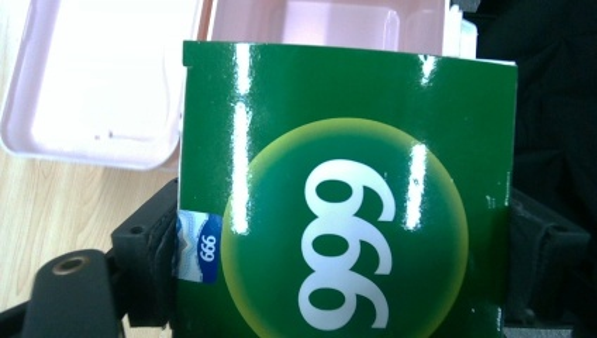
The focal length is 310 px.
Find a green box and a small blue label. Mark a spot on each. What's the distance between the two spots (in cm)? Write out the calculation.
Green box: at (347, 158), depth ≈ 7.1 cm
Small blue label: at (200, 224), depth ≈ 7.2 cm
Offset in the image plane ≈ 3.8 cm
Depth offset = 7.2 - 7.1 = 0.1 cm
Straight-line distance = √(offset in the image plane² + depth offset²) = √(3.8² + 0.1²) = 3.8 cm
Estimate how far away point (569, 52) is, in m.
0.321
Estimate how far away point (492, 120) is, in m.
0.071
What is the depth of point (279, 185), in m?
0.071
